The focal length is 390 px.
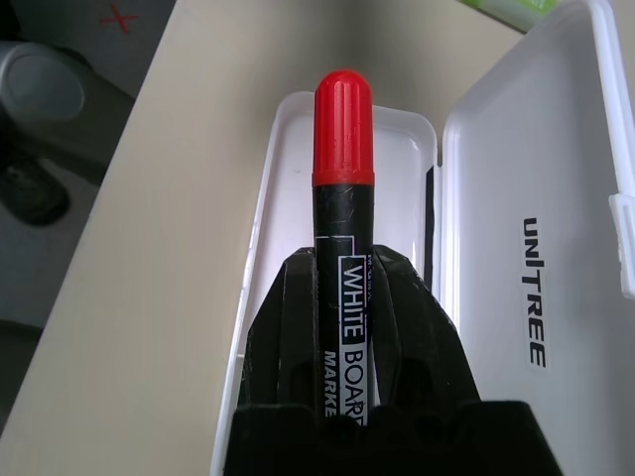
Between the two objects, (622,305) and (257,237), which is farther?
(257,237)

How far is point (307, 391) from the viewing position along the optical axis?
7.5 cm

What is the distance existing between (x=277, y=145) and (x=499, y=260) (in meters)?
0.12

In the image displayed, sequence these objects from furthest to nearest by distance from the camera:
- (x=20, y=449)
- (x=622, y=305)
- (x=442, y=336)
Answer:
(x=20, y=449) > (x=622, y=305) > (x=442, y=336)

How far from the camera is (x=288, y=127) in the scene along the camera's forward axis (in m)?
0.21

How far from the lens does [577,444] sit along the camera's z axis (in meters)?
0.11

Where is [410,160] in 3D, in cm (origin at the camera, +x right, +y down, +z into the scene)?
(5.4, -4.3, 21.6)

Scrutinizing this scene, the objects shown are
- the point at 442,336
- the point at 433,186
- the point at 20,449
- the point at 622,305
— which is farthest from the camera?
the point at 433,186

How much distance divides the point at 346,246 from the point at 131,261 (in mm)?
118

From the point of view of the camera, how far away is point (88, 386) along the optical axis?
16.2cm

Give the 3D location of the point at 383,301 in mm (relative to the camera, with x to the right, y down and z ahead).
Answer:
(18, 16, 97)

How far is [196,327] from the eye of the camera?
17.6 cm

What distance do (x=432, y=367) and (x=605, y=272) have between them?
2.94 inches

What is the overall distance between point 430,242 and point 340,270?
0.10 metres

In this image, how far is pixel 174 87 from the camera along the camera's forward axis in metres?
0.21

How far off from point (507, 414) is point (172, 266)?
0.513 feet

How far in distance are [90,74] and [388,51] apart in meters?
0.28

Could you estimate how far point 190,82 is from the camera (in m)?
0.21

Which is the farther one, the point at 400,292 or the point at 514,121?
the point at 514,121

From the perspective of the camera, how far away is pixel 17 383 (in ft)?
1.00

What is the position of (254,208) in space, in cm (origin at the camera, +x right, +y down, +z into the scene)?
(-2.9, -1.4, 19.8)

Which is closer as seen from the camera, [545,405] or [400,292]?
[400,292]

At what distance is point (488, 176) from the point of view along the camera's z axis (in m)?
0.18
